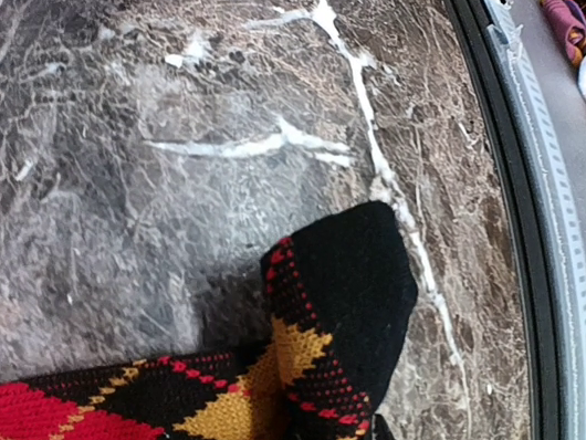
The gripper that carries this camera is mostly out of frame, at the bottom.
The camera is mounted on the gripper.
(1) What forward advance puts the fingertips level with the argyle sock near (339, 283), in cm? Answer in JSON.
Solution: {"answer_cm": 0.8}
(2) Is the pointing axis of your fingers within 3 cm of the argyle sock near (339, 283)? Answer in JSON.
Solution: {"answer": false}
